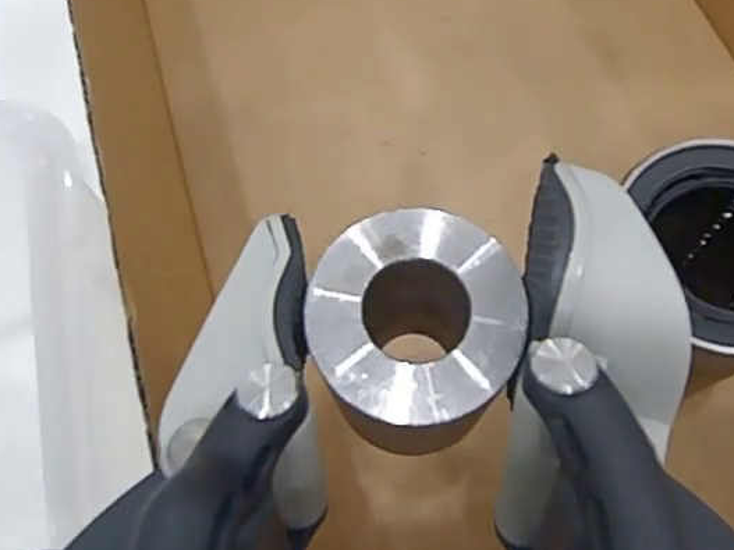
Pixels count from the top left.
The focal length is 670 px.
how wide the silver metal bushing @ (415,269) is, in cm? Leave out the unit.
3.7
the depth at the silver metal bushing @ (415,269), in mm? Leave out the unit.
116
